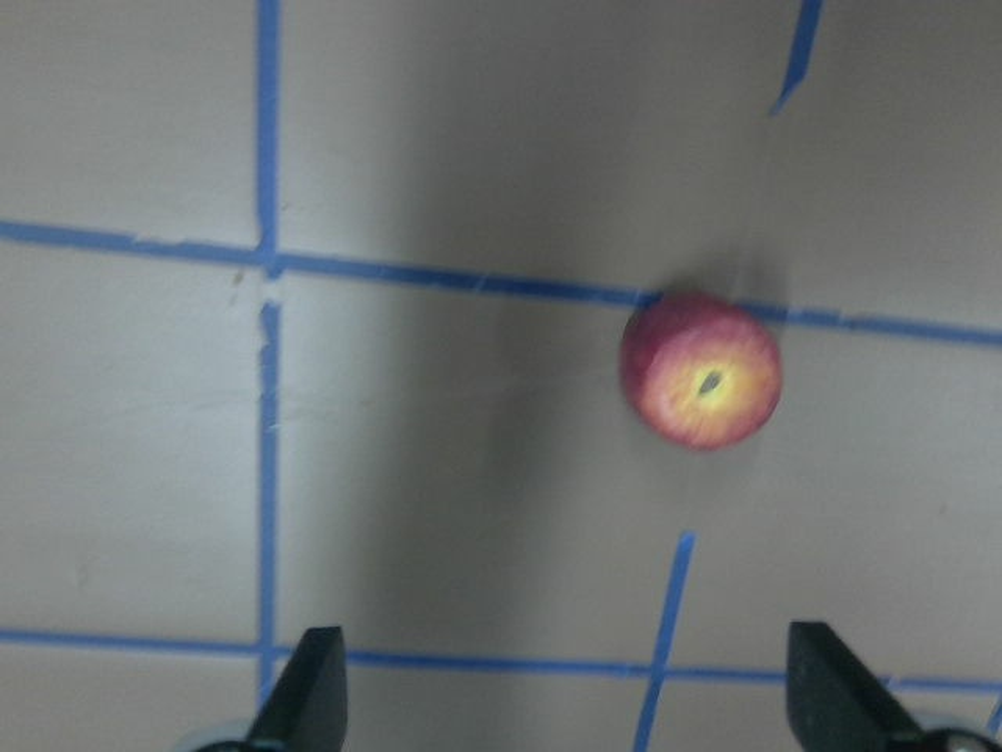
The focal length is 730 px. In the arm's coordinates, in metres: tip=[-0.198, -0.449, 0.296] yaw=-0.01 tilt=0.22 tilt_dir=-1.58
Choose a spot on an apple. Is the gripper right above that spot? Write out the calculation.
Apple: pixel (700, 368)
Where the gripper would land: (527, 313)
Error right in the image ≈ 0.088 m
Error up in the image ≈ -0.014 m
Image right, in the arm's axes = (cos(yaw), sin(yaw)) = (cos(-0.01), sin(-0.01)) = (1.000, -0.010)
Image up, in the arm's axes = (-sin(yaw), cos(yaw)) = (0.010, 1.000)
Move = error right × image right + error up × image up = 0.088 × (1.000, -0.010) + (-0.014) × (0.010, 1.000) = (0.088, -0.015) m
Target = tip + move = (-0.198, -0.449) + (0.088, -0.015) = (-0.110, -0.464) m
Length of the move = √(0.088² + (-0.015)²) = 0.089 m
Lined up (within 0.02 m)? 0.089 ≥ 0.02, so no
